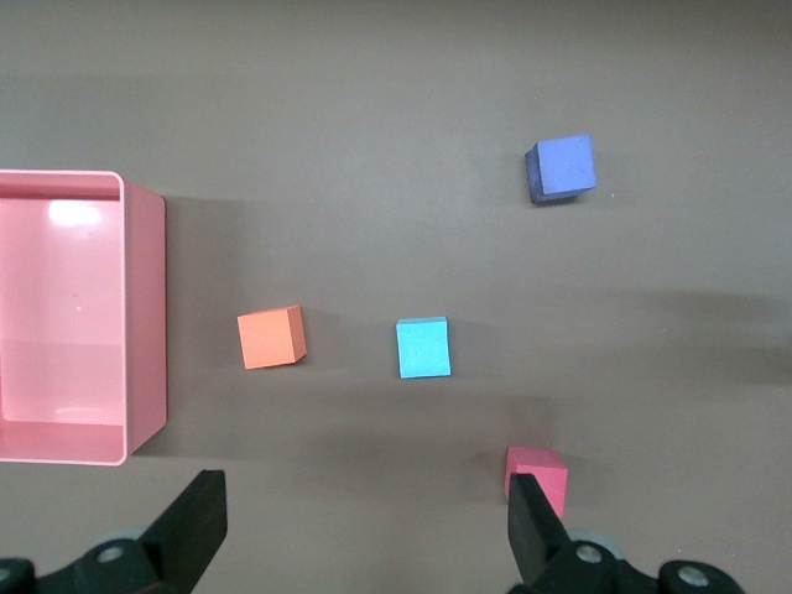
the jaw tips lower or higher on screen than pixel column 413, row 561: higher
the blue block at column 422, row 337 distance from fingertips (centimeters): 38
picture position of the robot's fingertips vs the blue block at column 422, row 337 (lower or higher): lower
